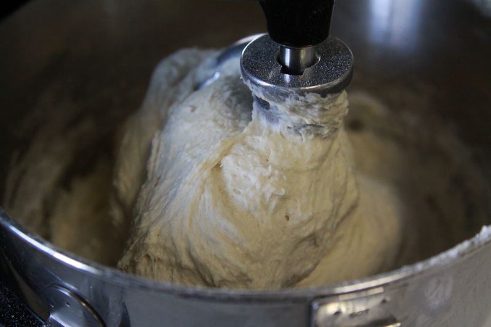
(1) How long would a straight line from the bread dough at (246,188) to point (436,174) be?
Solution: 15.5cm.
(2) What's the depth of the bread dough in this frame?
Solution: 34.3cm.
(3) What's the range from the camera to point (43,142)?
Solution: 43.7cm.
(4) Estimate the distance between the camera and point (39,190).
Solution: 43.9cm.
